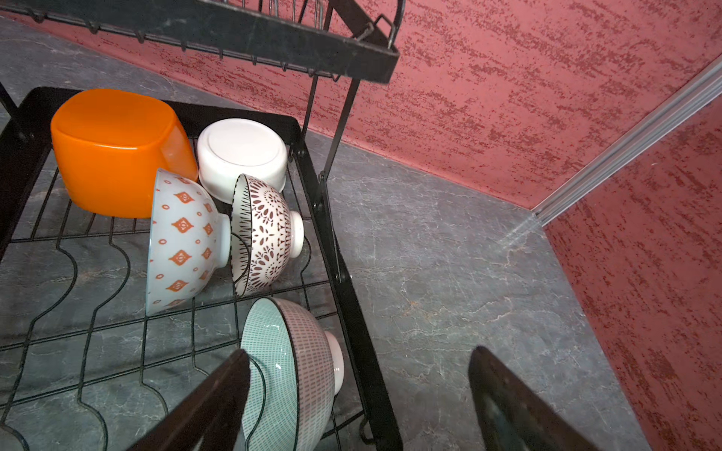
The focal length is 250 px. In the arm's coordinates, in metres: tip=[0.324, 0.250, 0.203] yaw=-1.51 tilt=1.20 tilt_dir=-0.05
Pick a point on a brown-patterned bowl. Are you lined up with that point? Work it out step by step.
Brown-patterned bowl: pixel (265, 234)
Where the gripper would land if lowered straight down: (314, 400)
Gap right in the image ≈ -0.053 m
Gap up in the image ≈ 0.107 m
Image right, in the arm's axes = (cos(yaw), sin(yaw)) = (cos(-1.51), sin(-1.51)) = (0.061, -0.998)
Image up, in the arm's axes = (-sin(yaw), cos(yaw)) = (0.998, 0.061)
Move = gap right × image right + gap up × image up = -0.053 × (0.061, -0.998) + 0.107 × (0.998, 0.061) = (0.104, 0.059) m
New position = tip + move = (0.324, 0.250) + (0.104, 0.059) = (0.428, 0.309) m
Distance to move = √(0.104² + 0.059²) = 0.120 m
Lined up (within 0.02 m)? 0.120 ≥ 0.02, so no
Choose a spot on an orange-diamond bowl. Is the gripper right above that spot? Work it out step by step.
Orange-diamond bowl: pixel (183, 241)
Where the gripper would land if lowered straight down: (314, 400)
Gap right in the image ≈ -0.108 m
Gap up in the image ≈ 0.089 m
Image right, in the arm's axes = (cos(yaw), sin(yaw)) = (cos(-1.51), sin(-1.51)) = (0.061, -0.998)
Image up, in the arm's axes = (-sin(yaw), cos(yaw)) = (0.998, 0.061)
Move = gap right × image right + gap up × image up = -0.108 × (0.061, -0.998) + 0.089 × (0.998, 0.061) = (0.082, 0.113) m
New position = tip + move = (0.324, 0.250) + (0.082, 0.113) = (0.406, 0.363) m
Distance to move = √(0.082² + 0.113²) = 0.140 m
Lined up (within 0.02 m)? 0.140 ≥ 0.02, so no
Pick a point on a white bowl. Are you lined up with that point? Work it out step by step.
White bowl: pixel (241, 152)
Where the gripper would land if lowered straight down: (314, 400)
Gap right in the image ≈ -0.106 m
Gap up in the image ≈ 0.230 m
Image right, in the arm's axes = (cos(yaw), sin(yaw)) = (cos(-1.51), sin(-1.51)) = (0.061, -0.998)
Image up, in the arm's axes = (-sin(yaw), cos(yaw)) = (0.998, 0.061)
Move = gap right × image right + gap up × image up = -0.106 × (0.061, -0.998) + 0.230 × (0.998, 0.061) = (0.223, 0.120) m
New position = tip + move = (0.324, 0.250) + (0.223, 0.120) = (0.547, 0.370) m
Distance to move = √(0.223² + 0.120²) = 0.253 m
Lined up (within 0.02 m)? 0.253 ≥ 0.02, so no
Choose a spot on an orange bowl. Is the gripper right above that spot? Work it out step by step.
Orange bowl: pixel (113, 152)
Where the gripper would land if lowered straight down: (314, 400)
Gap right in the image ≈ -0.194 m
Gap up in the image ≈ 0.165 m
Image right, in the arm's axes = (cos(yaw), sin(yaw)) = (cos(-1.51), sin(-1.51)) = (0.061, -0.998)
Image up, in the arm's axes = (-sin(yaw), cos(yaw)) = (0.998, 0.061)
Move = gap right × image right + gap up × image up = -0.194 × (0.061, -0.998) + 0.165 × (0.998, 0.061) = (0.153, 0.204) m
New position = tip + move = (0.324, 0.250) + (0.153, 0.204) = (0.477, 0.454) m
Distance to move = √(0.153² + 0.204²) = 0.255 m
Lined up (within 0.02 m)? 0.255 ≥ 0.02, so no
